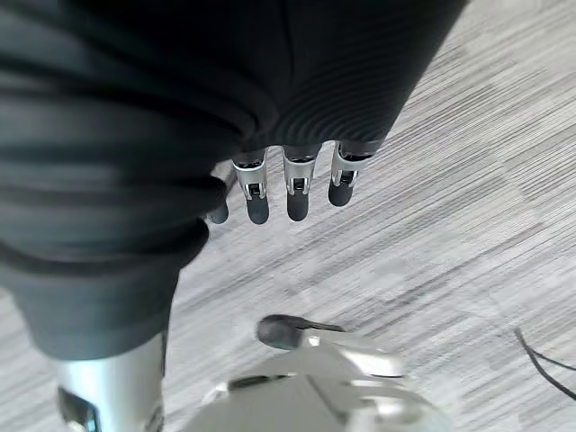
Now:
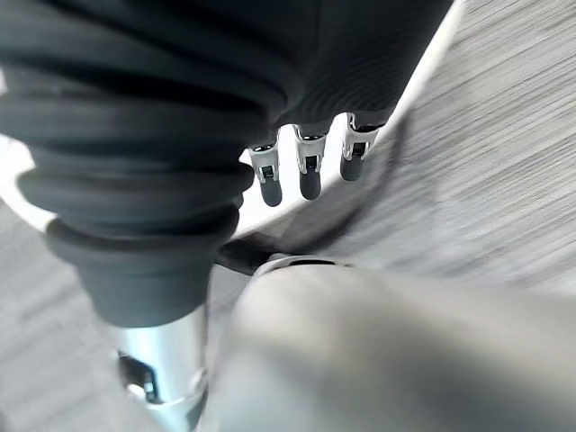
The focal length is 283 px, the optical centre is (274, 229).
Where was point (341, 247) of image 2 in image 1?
hidden
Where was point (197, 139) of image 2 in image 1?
on the gripper
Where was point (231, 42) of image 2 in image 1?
on the gripper
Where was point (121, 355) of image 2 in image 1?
on the gripper
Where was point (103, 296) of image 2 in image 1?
on the gripper
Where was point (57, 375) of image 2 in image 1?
out of view
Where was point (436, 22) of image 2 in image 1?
on the gripper
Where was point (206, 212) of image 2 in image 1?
on the gripper
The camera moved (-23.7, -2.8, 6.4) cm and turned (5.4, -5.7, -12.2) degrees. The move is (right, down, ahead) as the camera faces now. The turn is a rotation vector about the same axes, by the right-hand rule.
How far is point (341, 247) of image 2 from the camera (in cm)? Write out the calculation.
Match in image 1: hidden, so can't triangulate
Depth by eye ≈ 57.5 cm
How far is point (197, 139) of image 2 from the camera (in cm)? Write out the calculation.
Match in image 1: it moves with the camera, so can't triangulate
Depth by eye ≈ 5.0 cm
